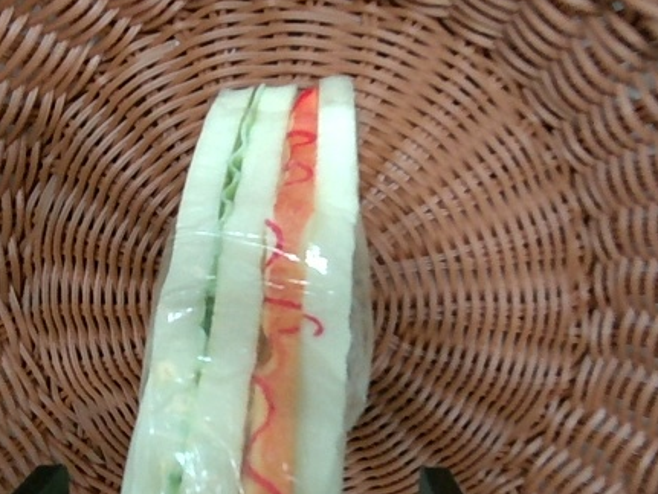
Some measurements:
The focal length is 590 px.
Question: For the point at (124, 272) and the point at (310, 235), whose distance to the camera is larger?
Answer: point at (124, 272)

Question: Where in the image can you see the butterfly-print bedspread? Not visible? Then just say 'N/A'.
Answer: N/A

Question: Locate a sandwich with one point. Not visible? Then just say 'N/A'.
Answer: (257, 369)

